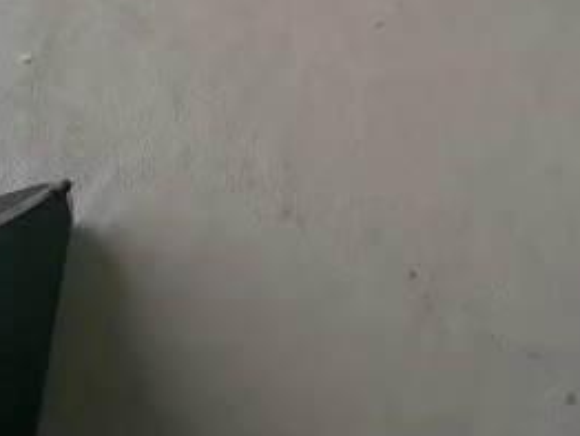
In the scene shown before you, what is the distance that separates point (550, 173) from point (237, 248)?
4.5cm

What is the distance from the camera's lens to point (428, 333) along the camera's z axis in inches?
4.09

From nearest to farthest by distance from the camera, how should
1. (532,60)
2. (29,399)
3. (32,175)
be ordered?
1. (29,399)
2. (32,175)
3. (532,60)

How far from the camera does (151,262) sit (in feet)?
0.34

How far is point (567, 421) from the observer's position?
9.9cm

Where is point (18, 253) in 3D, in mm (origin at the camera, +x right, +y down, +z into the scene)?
(-27, 3, 88)

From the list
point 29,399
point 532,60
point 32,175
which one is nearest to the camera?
point 29,399

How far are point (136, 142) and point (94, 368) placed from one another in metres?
0.03

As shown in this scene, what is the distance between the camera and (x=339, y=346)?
102mm

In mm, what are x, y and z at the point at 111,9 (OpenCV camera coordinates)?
(-26, -30, 124)

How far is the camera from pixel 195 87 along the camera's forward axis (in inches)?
4.67

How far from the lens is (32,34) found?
0.12 metres

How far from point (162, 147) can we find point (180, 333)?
26 mm

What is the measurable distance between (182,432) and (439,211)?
42mm

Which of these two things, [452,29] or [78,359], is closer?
[78,359]

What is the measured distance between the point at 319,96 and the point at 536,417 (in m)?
0.05

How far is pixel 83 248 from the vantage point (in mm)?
105

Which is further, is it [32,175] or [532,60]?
[532,60]

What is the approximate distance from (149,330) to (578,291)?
51 millimetres

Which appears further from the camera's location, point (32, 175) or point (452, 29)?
point (452, 29)

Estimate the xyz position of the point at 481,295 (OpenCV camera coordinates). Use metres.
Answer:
(0.023, 0.009, 0.107)

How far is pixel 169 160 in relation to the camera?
4.41 inches

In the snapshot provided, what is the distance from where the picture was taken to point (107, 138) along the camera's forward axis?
4.43 inches
